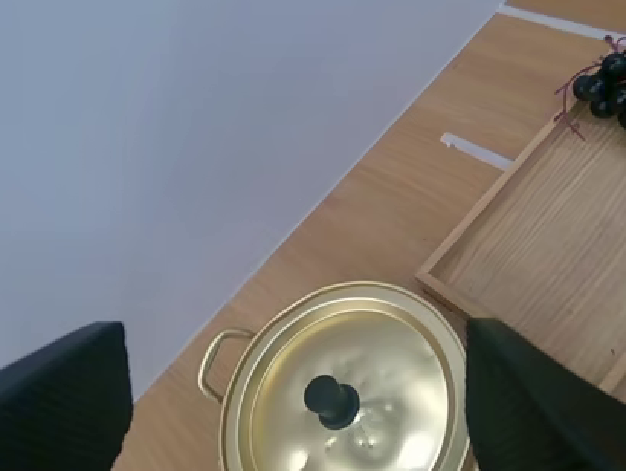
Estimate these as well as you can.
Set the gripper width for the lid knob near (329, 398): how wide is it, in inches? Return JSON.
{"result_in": 0.9}
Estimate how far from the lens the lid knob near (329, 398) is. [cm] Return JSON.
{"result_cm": 34.2}
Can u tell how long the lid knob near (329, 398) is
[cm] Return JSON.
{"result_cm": 3.4}
